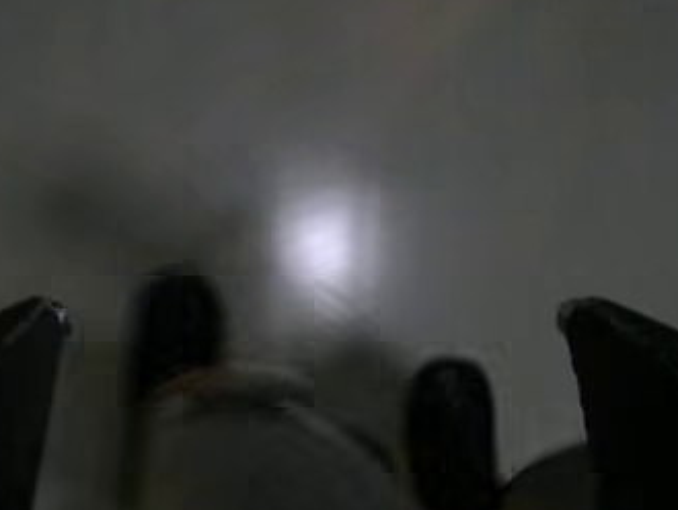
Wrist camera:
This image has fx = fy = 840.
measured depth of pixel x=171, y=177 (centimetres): 59.9
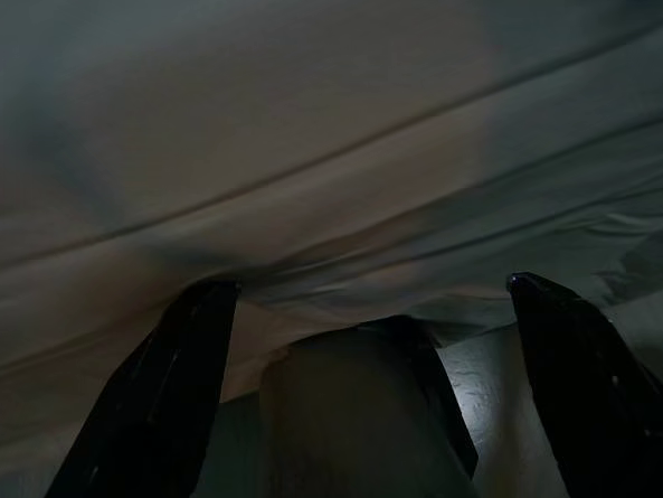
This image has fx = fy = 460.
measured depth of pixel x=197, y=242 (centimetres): 8.4
